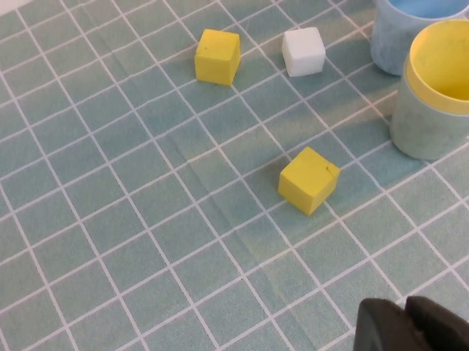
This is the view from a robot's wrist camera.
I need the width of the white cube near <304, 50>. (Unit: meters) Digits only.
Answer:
0.039
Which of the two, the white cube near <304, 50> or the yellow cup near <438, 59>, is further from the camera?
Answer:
white cube
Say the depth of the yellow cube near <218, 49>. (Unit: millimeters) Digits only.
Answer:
486
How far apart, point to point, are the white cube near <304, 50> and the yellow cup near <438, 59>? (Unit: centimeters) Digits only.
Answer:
12.0
